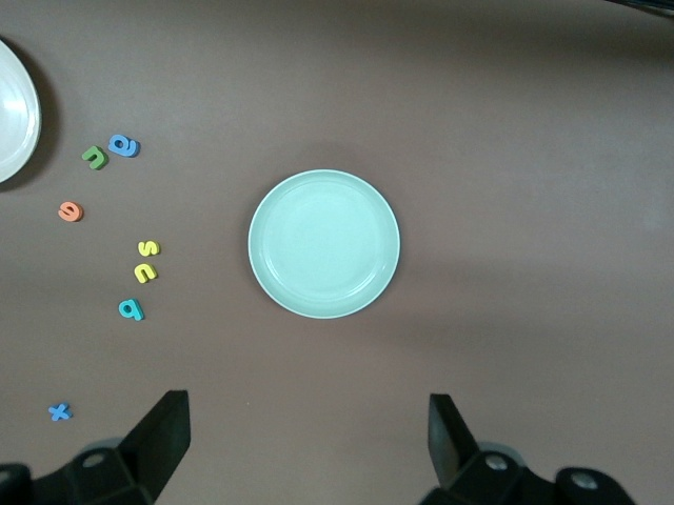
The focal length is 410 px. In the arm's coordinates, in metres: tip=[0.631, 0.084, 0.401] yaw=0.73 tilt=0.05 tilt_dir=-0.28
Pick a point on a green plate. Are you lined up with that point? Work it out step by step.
Green plate: pixel (323, 237)
Spot straight below the gripper: (321, 253)
Error right in the image ≈ 0.003 m
Error up in the image ≈ 0.021 m
Image right, in the arm's axes = (cos(yaw), sin(yaw)) = (cos(0.73), sin(0.73)) = (0.745, 0.667)
Image up, in the arm's axes = (-sin(yaw), cos(yaw)) = (-0.667, 0.745)
Move = error right * image right + error up * image up = 0.003 * (0.745, 0.667) + 0.021 * (-0.667, 0.745) = (-0.012, 0.018) m
Target = tip + move = (0.631, 0.084) + (-0.012, 0.018) = (0.619, 0.102) m
Length of the move = sqrt((-0.012)^2 + 0.018^2) = 0.022 m
Lined up (within 0.02 m)? 0.022 >= 0.02, so no
